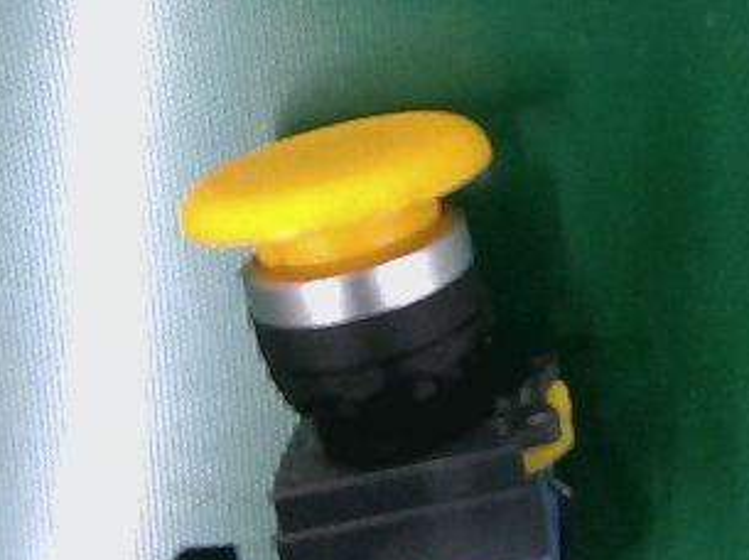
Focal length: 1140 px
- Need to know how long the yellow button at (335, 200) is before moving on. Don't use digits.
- Four centimetres
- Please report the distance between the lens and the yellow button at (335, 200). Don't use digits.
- Thirteen centimetres
